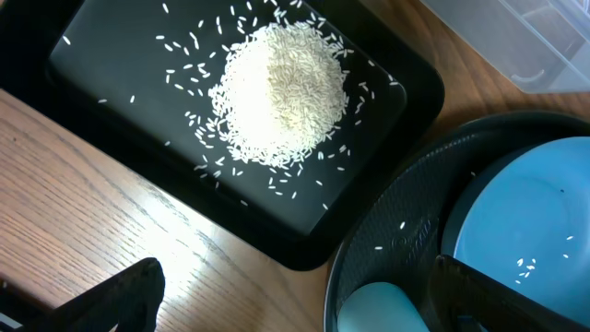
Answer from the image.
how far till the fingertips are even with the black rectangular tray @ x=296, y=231 143 millimetres forward.
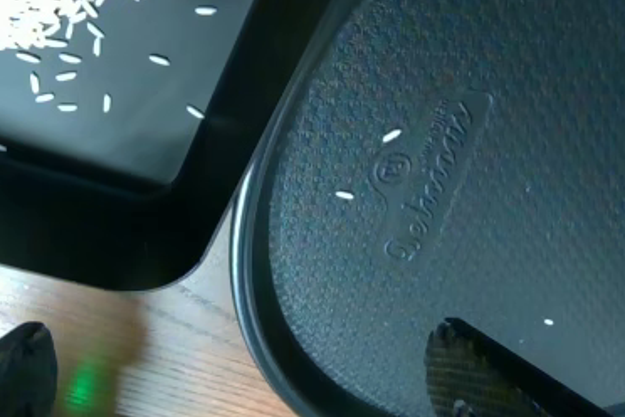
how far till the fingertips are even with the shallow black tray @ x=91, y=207 101 millimetres forward.
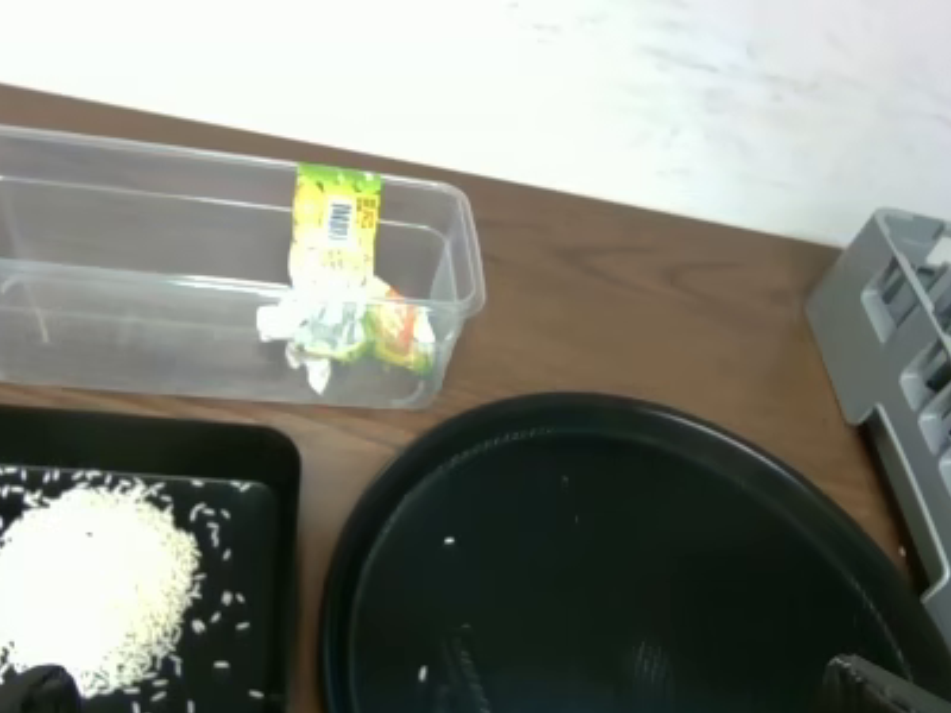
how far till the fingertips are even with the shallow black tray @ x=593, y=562 305 millimetres forward.
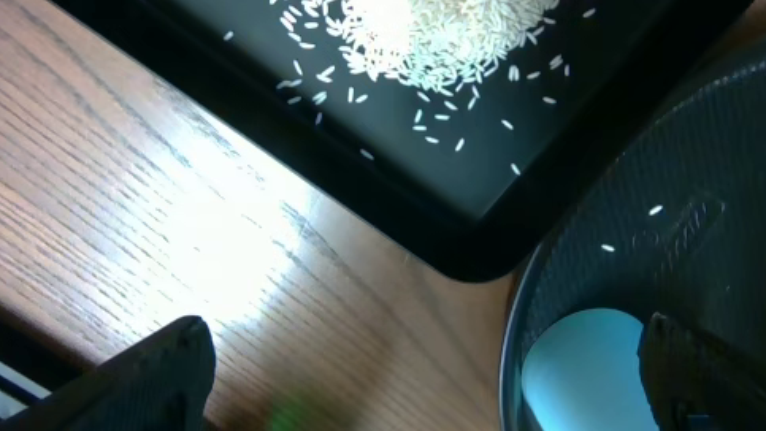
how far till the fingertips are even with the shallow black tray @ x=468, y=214 144 millimetres forward.
